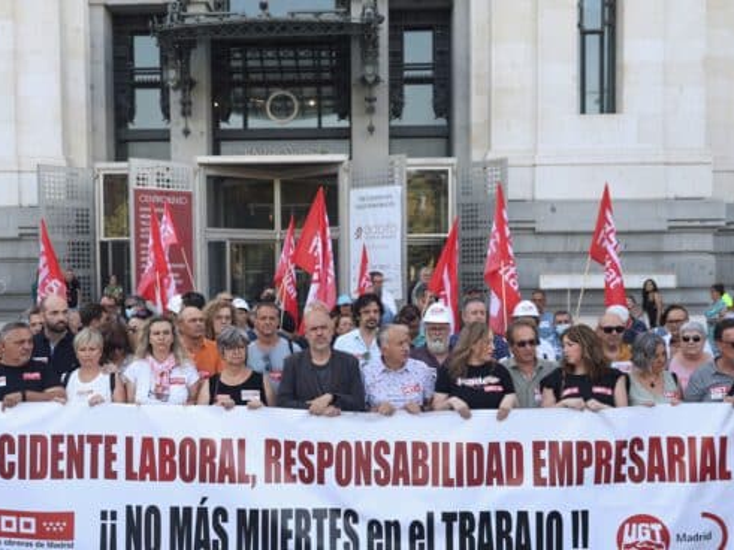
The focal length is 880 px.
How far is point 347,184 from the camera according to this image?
58.2 ft

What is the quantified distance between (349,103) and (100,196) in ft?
18.4

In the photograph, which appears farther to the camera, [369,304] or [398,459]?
[369,304]

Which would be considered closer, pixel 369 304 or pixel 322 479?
pixel 322 479

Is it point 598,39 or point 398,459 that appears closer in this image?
point 398,459

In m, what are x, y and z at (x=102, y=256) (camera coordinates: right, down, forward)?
(-5.15, -0.36, 16.95)

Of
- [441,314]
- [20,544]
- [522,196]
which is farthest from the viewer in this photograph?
[522,196]

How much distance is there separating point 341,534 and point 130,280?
12.4m

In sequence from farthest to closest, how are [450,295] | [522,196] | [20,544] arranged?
[522,196] > [450,295] > [20,544]

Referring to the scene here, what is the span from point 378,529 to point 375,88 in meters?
13.8

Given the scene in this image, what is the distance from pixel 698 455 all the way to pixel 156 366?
3731 mm

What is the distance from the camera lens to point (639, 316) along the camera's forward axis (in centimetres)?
1273

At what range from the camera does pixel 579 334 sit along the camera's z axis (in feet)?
19.7

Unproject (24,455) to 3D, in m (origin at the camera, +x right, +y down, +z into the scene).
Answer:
(-2.33, 1.23, 5.90)

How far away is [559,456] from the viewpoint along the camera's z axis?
5.79 meters

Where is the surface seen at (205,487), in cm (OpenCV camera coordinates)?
(-107, 141, 579)

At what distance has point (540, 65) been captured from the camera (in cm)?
1628

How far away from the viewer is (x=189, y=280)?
16.5 m

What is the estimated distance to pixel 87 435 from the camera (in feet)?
19.3

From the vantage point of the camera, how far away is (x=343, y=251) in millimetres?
17418

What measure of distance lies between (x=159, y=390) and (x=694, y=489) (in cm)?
366

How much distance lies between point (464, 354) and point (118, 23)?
1565 cm

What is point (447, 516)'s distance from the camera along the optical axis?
5743 millimetres
